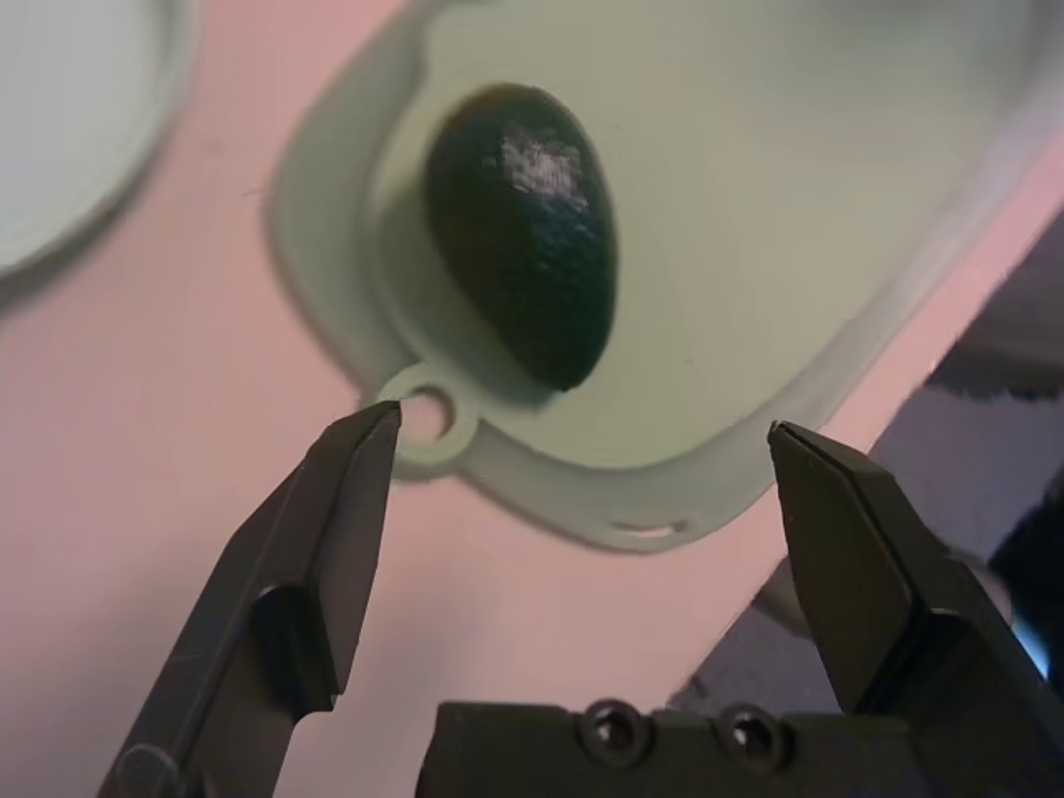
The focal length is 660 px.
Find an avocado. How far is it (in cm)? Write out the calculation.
Position in the image: (519, 208)
Endpoints: (465, 100), (596, 361)
Size in the image = sqrt((596 - 465)**2 + (361 - 100)**2) = 292 px
Real size ~ 9.4 cm
Depth = focal length * real size / size in the image = 660 * 9.4 / 292 = 21.2 cm
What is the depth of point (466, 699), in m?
0.237
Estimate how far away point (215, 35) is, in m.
0.261
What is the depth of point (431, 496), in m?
0.244
